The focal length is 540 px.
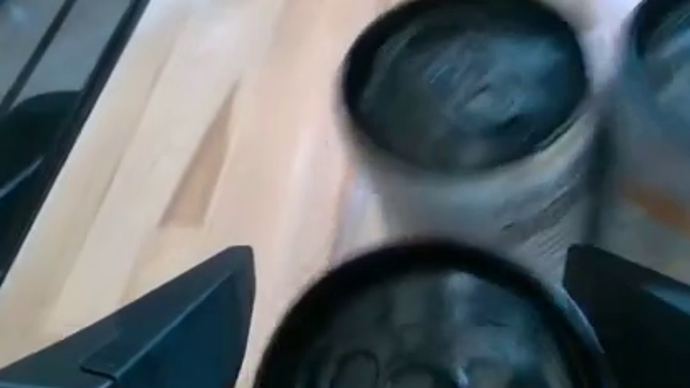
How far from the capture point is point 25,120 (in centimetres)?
43.0

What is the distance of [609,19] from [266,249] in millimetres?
241

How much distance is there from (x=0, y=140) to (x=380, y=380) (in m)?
0.430

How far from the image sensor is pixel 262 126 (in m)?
0.349

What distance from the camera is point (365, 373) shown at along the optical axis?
0.083 meters

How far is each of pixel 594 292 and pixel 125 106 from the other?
1.262ft

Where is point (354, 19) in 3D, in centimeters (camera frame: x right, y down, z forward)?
(0.7, -12.5, 37.9)

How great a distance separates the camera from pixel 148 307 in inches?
3.08

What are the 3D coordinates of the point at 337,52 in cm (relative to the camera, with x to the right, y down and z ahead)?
(-0.5, -9.7, 36.5)

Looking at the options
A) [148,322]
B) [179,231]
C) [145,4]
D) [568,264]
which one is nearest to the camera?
[148,322]

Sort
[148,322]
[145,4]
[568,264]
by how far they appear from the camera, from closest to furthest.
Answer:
[148,322] → [568,264] → [145,4]

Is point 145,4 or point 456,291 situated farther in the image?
point 145,4

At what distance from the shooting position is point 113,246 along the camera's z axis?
0.335 meters

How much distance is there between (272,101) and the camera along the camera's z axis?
35.9 centimetres

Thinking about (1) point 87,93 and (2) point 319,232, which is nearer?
(2) point 319,232

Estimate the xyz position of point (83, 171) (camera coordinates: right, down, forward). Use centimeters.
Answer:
(-18.2, -1.6, 38.1)

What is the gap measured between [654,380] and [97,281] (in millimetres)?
314

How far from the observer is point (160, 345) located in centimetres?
6.9

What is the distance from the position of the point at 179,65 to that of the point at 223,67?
4.1 cm

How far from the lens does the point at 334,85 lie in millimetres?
350

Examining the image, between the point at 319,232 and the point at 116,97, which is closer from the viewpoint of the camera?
the point at 319,232

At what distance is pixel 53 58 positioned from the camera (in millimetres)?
2089

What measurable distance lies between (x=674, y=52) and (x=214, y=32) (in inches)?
14.43
